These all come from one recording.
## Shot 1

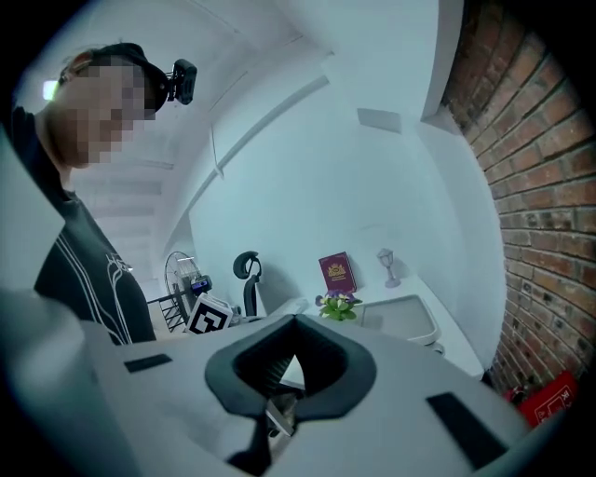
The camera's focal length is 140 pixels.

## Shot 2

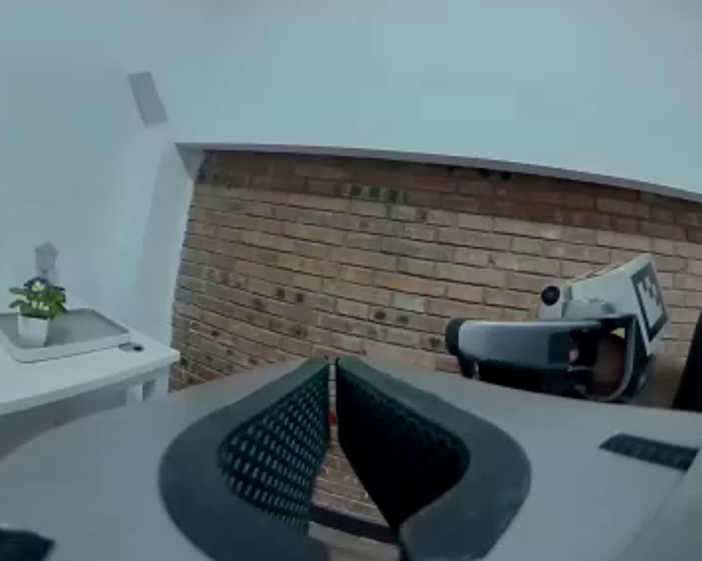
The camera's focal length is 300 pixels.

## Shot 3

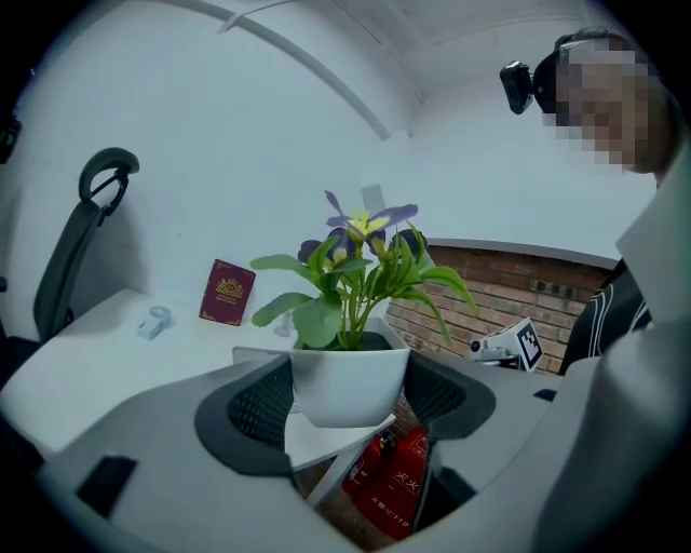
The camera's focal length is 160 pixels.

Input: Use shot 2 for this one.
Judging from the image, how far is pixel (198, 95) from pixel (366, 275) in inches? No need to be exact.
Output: It comes to 38 inches.
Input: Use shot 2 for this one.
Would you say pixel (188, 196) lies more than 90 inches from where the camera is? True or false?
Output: False.
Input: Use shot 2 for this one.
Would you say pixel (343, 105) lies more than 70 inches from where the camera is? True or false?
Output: False.
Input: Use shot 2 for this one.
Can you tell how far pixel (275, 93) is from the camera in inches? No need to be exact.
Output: Roughly 34 inches.
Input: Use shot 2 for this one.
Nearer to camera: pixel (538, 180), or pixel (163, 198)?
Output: Pixel (538, 180) is nearer the lens.
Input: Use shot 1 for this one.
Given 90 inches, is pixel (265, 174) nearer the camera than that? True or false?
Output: True.
